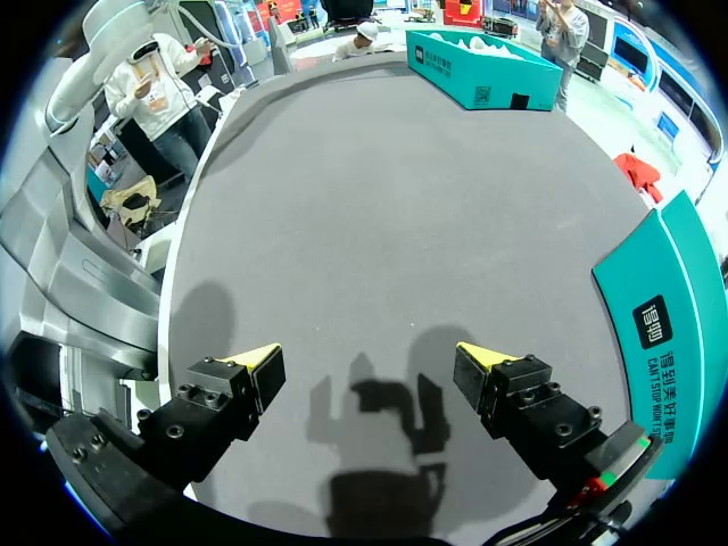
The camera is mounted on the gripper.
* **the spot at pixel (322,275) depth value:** 27.5 cm
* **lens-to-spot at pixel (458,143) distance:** 35.7 cm
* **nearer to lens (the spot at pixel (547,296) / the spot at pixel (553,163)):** the spot at pixel (547,296)
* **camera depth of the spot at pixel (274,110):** 53.1 cm
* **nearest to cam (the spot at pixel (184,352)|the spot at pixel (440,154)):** the spot at pixel (184,352)
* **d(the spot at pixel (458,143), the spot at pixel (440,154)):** 5.0 cm
